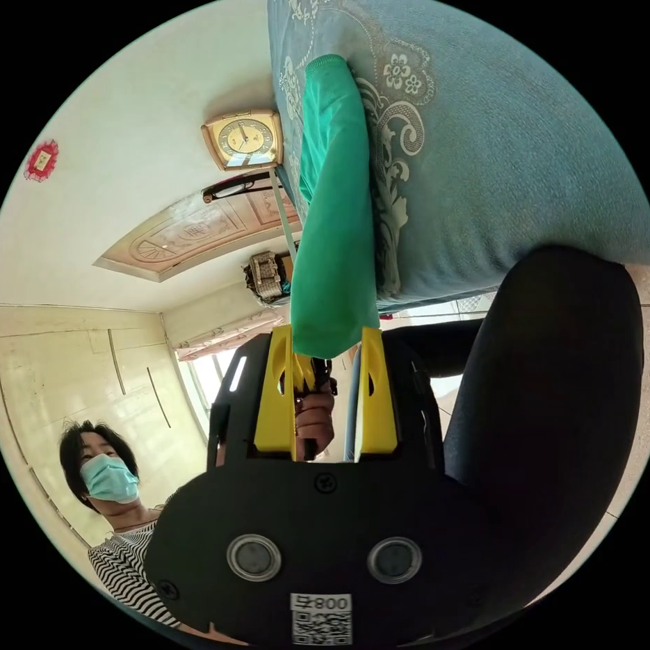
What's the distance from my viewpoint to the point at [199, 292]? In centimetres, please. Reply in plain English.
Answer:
The point at [199, 292] lies at roughly 320.6cm from the camera.
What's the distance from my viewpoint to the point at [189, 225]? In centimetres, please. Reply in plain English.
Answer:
The point at [189, 225] lies at roughly 152.4cm from the camera.
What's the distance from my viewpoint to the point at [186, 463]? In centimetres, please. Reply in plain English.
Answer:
The point at [186, 463] lies at roughly 266.5cm from the camera.
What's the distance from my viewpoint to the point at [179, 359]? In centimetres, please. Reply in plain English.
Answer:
The point at [179, 359] lies at roughly 333.4cm from the camera.
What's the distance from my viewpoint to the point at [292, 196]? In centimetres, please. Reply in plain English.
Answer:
The point at [292, 196] lies at roughly 100.8cm from the camera.
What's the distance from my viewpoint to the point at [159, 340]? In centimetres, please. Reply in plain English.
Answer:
The point at [159, 340] lies at roughly 315.4cm from the camera.
